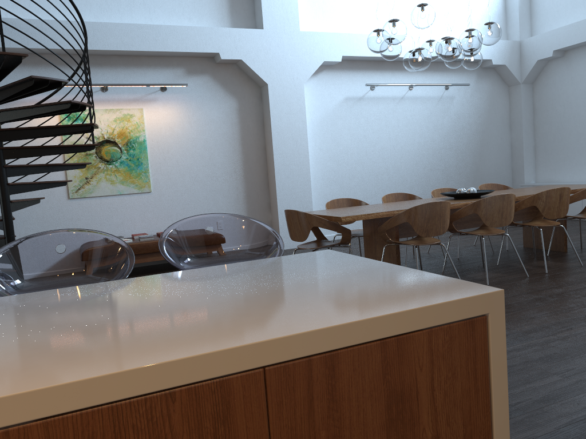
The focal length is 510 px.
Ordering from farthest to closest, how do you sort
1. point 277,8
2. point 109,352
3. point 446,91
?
point 446,91, point 277,8, point 109,352

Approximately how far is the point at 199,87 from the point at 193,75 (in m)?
0.19

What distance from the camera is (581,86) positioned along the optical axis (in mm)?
8929

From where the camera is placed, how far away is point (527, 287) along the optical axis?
4525mm

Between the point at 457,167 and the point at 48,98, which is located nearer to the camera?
the point at 48,98

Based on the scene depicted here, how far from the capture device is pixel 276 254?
2.14 meters

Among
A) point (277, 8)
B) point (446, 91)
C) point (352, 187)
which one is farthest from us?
point (446, 91)

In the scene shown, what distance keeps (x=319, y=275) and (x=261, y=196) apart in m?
6.54

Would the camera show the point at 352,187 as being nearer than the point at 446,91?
Yes

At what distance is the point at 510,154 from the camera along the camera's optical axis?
10.1m

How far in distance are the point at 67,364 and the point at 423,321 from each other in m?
0.72

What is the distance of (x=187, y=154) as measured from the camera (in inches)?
297

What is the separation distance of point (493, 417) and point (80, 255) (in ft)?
5.40

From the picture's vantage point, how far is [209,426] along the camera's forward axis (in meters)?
0.94

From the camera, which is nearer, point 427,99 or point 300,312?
point 300,312

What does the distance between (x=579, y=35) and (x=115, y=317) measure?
9598 millimetres

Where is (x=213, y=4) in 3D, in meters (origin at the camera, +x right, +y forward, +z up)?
(-1.18, 7.58, 3.21)

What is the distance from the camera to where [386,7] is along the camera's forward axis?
8776 millimetres

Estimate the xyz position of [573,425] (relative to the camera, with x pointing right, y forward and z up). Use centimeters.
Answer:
(121, 219, -89)

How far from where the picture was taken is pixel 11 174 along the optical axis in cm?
536

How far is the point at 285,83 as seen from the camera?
25.5 ft

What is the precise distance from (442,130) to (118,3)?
5853mm

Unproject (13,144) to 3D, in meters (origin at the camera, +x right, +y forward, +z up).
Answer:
(-3.65, 6.62, 0.98)
